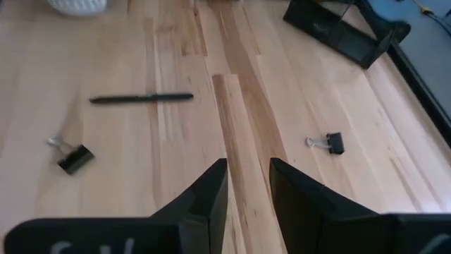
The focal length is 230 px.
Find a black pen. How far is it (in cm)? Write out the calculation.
Pixel: (170, 97)
Edge pixels: (89, 100), (193, 96)
Span in the image = sqrt((193 - 89)**2 + (100 - 96)**2) = 104 px
Physical span ~ 14.0 cm
Depth = focal length * physical span / span in the image = 230 * 14.0 / 104 = 31.0 cm
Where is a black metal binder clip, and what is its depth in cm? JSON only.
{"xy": [72, 161], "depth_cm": 25.9}
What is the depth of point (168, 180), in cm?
28.2
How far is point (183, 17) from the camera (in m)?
0.424
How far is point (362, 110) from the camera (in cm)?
40.7
